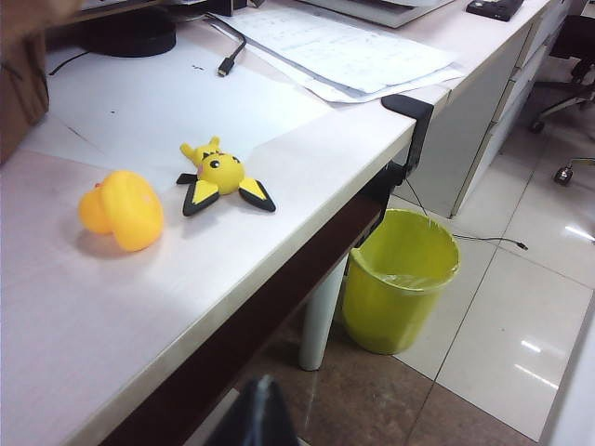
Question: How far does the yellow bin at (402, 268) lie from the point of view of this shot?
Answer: It's 110.1 centimeters away.

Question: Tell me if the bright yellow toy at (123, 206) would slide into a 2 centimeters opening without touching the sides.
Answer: No.

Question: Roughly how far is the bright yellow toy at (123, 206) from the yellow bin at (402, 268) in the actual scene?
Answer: That's roughly 94.1 centimeters.

